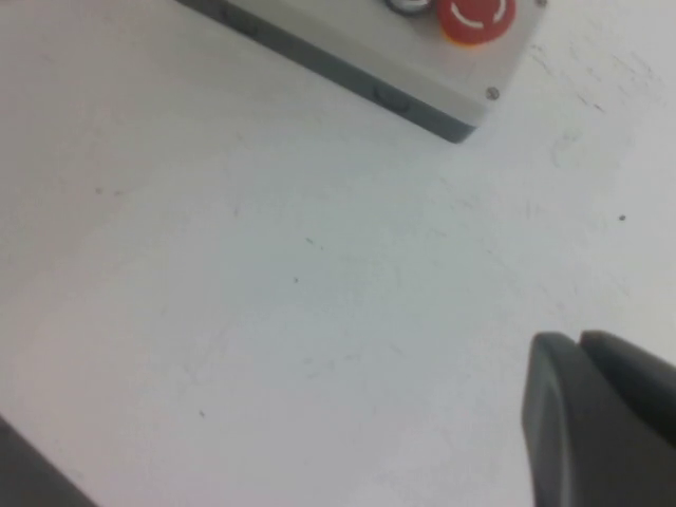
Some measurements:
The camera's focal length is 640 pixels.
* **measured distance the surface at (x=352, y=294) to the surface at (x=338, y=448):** 8.7cm
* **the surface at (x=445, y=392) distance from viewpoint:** 36.9cm
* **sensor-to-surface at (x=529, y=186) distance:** 38.8cm
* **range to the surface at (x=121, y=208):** 37.0cm
